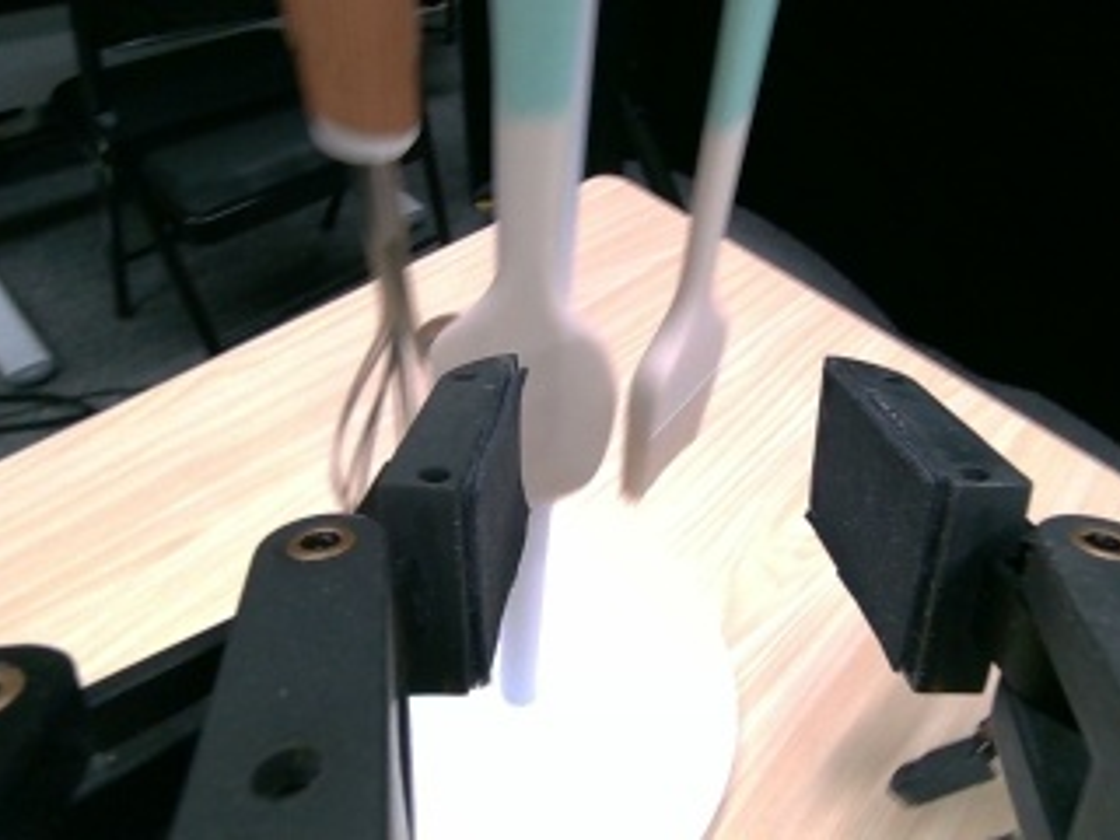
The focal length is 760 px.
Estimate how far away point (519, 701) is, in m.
0.351
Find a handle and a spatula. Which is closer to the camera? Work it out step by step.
Handle: pixel (351, 36), depth ≈ 12.0 cm
Spatula: pixel (666, 365), depth ≈ 16.8 cm
Comparison: 12.0 < 16.8
Closer to the camera: handle
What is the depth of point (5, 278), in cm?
140.5
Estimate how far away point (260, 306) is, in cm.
143.0
